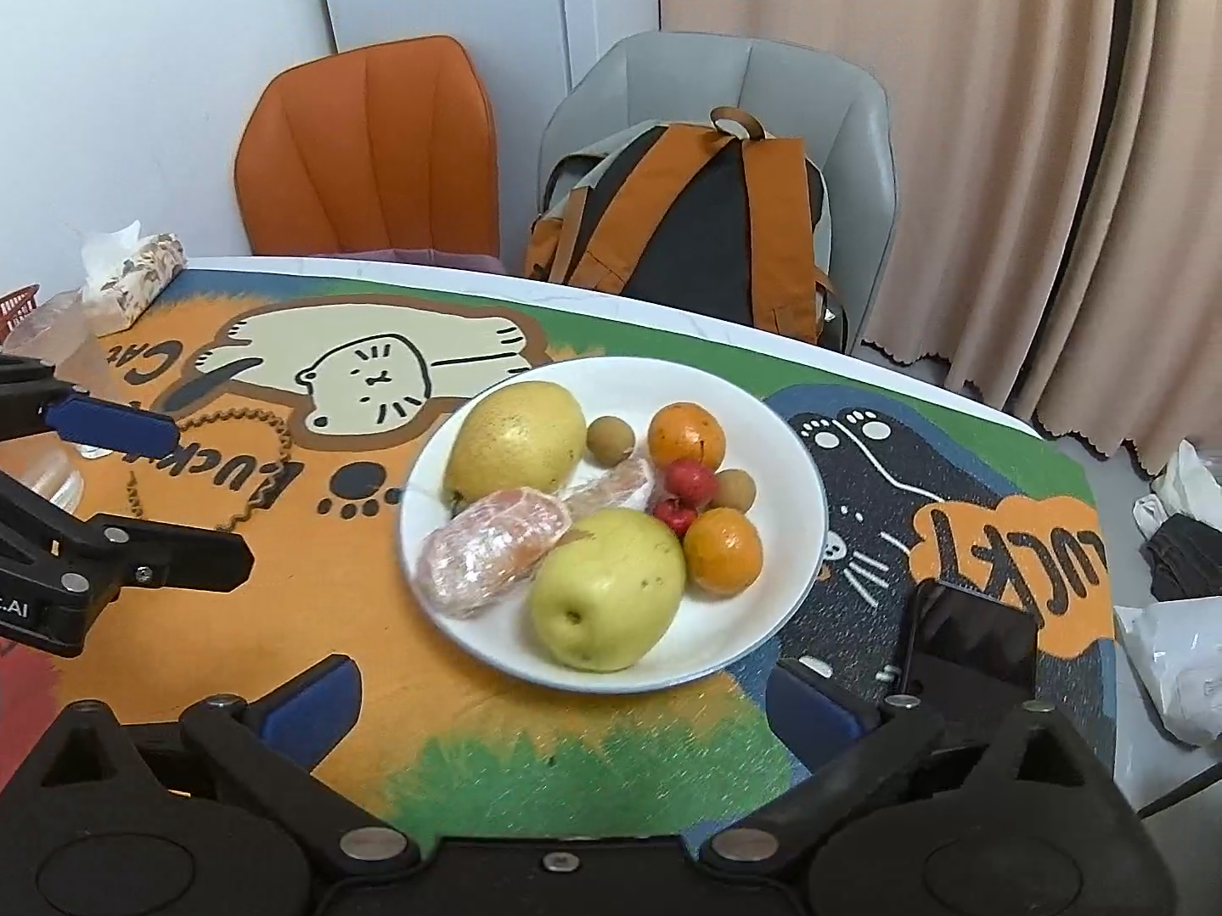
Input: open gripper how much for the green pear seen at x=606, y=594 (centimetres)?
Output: 7.1 centimetres.
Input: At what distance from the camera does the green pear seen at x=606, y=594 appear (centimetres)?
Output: 23.7 centimetres.
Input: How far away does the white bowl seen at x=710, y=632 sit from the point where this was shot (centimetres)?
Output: 27.1 centimetres.
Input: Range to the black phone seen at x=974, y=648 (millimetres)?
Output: 259 millimetres.
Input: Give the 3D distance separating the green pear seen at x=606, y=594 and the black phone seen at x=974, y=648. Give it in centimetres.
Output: 19.2 centimetres.
